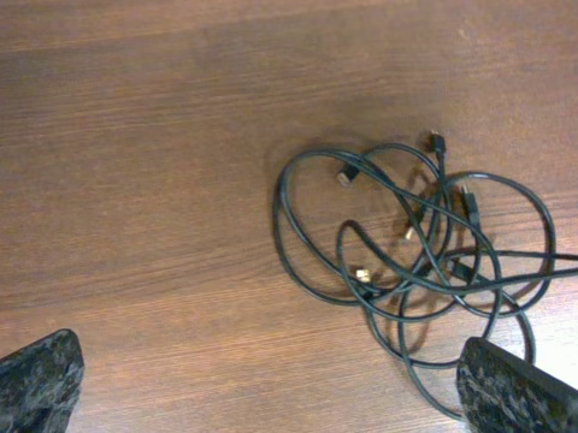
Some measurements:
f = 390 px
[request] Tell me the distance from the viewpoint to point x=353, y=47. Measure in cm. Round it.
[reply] It's about 43 centimetres away.
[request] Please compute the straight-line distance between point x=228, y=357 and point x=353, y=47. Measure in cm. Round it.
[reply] ~35 centimetres
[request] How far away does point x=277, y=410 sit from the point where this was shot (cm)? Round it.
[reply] Looks like 37 centimetres.
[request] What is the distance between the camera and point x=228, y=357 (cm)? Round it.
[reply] It's about 38 centimetres away.
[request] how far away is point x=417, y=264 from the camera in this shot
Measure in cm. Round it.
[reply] Somewhere near 39 centimetres.
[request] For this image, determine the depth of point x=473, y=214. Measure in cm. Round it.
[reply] Depth: 39 centimetres.
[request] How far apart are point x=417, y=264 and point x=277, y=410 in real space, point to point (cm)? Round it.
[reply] About 20 centimetres.
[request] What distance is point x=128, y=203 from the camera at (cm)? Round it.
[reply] Estimated at 39 centimetres.
